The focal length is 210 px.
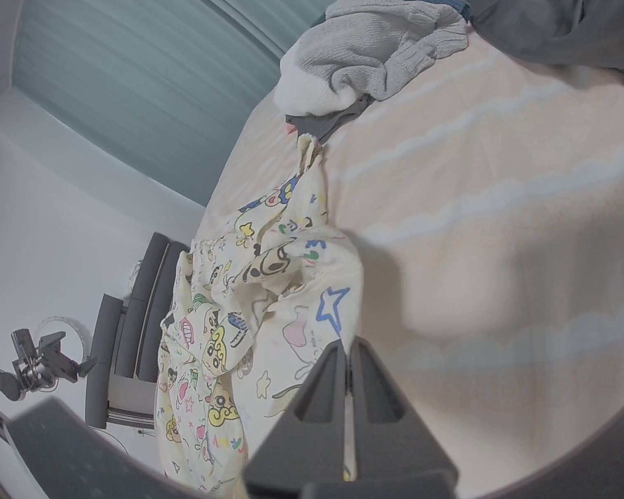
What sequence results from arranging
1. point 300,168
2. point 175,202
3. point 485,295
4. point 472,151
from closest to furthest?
1. point 485,295
2. point 472,151
3. point 300,168
4. point 175,202

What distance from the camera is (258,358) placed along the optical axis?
5.92 inches

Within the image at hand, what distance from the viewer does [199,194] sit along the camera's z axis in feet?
6.660

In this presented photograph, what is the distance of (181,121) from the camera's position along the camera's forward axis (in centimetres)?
132.3

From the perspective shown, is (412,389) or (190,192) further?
(190,192)

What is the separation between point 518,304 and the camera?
6.6 centimetres

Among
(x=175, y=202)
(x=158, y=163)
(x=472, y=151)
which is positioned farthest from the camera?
(x=175, y=202)

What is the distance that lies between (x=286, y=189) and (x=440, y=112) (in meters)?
0.184

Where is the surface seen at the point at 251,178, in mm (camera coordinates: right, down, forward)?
(-123, -138, 404)

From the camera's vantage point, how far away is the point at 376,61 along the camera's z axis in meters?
0.179

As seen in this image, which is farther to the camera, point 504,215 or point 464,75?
point 464,75

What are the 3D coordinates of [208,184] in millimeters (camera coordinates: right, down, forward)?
(-1014, -608, 1926)

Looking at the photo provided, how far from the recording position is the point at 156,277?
5.458ft

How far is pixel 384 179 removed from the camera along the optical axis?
153 mm

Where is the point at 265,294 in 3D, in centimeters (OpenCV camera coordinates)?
(-3.5, 3.3, 15.9)

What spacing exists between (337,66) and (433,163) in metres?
0.171

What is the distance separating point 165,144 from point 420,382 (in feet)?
6.909

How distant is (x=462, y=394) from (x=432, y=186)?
0.117 metres

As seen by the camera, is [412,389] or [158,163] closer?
[412,389]

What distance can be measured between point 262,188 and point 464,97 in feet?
0.963

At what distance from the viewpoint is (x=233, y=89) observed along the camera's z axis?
3.730ft

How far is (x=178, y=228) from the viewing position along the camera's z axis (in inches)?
75.47

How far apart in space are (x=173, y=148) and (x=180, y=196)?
56.6 cm
